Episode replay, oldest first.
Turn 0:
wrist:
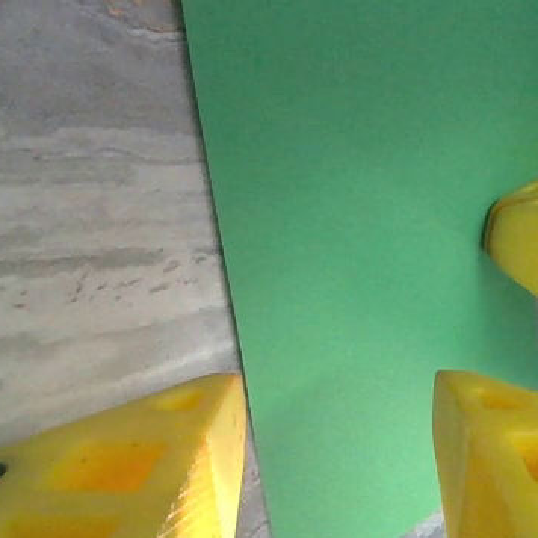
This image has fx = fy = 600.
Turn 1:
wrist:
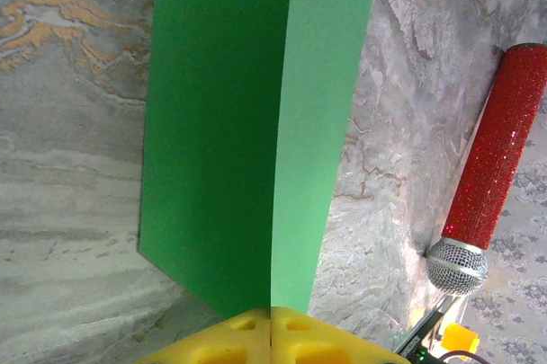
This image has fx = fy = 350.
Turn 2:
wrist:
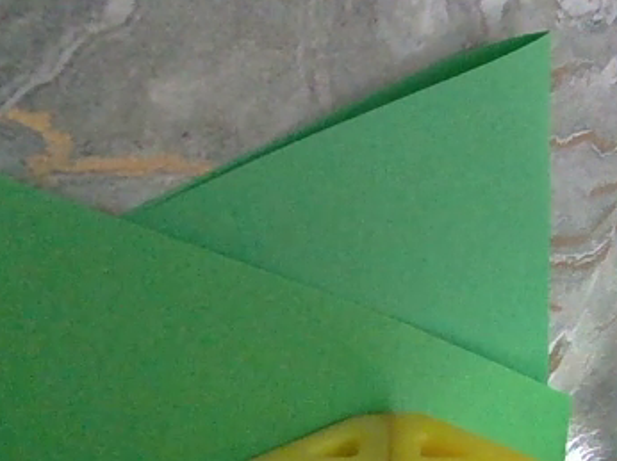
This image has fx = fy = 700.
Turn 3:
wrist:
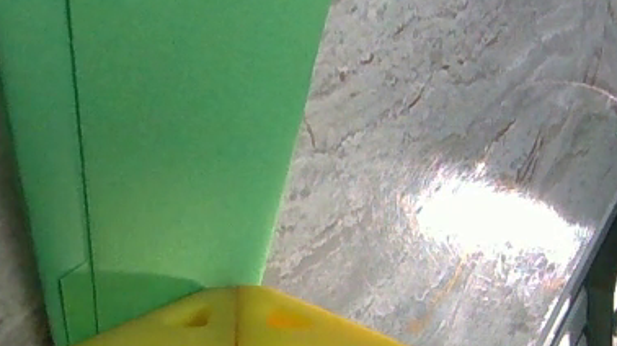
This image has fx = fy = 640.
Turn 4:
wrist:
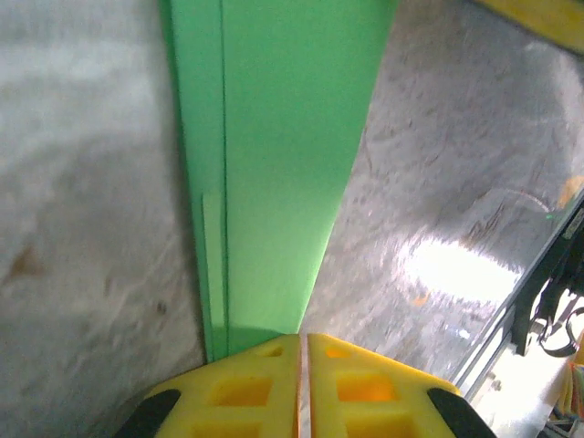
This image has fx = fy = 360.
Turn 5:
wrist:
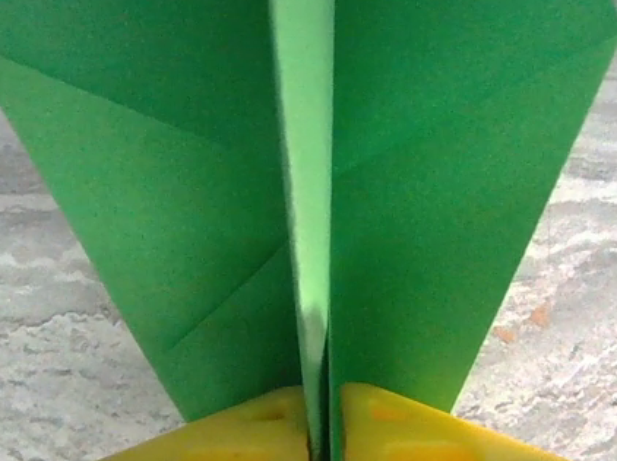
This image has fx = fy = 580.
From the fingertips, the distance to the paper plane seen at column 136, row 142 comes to 5.2 cm.
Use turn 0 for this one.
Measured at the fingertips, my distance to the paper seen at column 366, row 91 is 6.0 cm.
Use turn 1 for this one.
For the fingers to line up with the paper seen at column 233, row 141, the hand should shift 0.8 cm left.
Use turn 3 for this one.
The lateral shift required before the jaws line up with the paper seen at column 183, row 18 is 0.6 cm left.
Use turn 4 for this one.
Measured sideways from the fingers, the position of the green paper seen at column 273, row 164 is 0.6 cm left.
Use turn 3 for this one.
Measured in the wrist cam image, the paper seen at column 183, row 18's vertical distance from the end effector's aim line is 4.7 cm up.
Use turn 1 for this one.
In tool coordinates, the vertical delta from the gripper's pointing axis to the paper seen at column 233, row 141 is 4.8 cm up.
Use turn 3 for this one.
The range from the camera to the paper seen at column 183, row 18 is 7.3 cm.
